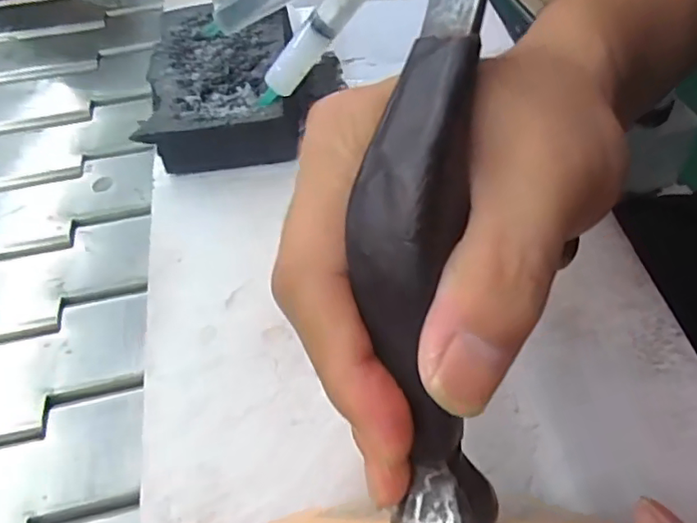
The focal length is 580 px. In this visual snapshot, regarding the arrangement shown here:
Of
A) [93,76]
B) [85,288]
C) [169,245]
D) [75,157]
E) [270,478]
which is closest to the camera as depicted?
[270,478]

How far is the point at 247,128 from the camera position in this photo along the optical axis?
0.33 meters

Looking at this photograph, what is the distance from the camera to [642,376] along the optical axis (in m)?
0.25

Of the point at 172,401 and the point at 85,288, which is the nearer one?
the point at 172,401

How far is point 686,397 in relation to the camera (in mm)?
242

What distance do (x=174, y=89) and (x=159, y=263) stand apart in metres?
0.10

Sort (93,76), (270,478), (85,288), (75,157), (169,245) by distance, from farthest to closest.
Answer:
1. (93,76)
2. (75,157)
3. (85,288)
4. (169,245)
5. (270,478)

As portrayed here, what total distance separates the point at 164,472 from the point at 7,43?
467 millimetres

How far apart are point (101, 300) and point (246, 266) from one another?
4.65 inches

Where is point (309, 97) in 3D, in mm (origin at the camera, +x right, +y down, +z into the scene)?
(-24, -107, 380)

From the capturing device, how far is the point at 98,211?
16.55 inches

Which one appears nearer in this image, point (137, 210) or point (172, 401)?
point (172, 401)

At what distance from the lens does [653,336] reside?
260 mm

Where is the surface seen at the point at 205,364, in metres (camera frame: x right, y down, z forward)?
(-0.064, 0.047, 0.280)

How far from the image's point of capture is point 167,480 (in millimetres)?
253

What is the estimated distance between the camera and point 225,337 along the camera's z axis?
288mm

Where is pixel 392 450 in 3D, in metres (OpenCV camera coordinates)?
(0.011, 0.044, 0.137)

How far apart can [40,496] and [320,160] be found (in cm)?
25.9

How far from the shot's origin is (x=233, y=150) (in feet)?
1.12

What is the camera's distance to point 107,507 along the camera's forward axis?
306 millimetres

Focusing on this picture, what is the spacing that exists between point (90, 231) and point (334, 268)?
0.32m

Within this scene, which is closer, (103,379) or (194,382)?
(194,382)

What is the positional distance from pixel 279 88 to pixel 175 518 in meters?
0.21
